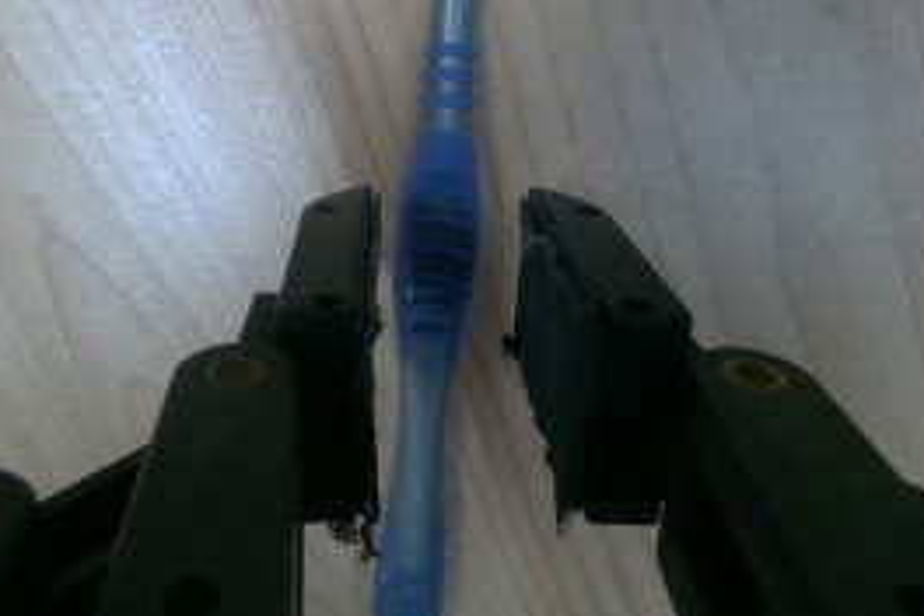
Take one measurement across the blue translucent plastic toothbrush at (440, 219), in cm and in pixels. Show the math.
Actual size ≈ 1.1 cm
Endpoints: (396, 217), (476, 222)
Size in the image = √((476 - 396)² + (222 - 217)²) = 80 px
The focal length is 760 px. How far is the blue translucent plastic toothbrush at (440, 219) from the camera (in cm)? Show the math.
Distance from the camera = focal length · actual size / size in the image = 760 · 1.1 / 80 = 10.5 cm
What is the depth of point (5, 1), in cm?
11.5
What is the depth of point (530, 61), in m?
0.118
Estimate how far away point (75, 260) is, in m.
0.129
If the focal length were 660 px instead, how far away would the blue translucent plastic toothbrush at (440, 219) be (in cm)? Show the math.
Distance from the camera = focal length · actual size / size in the image = 660 · 1.1 / 80 = 9.1 cm
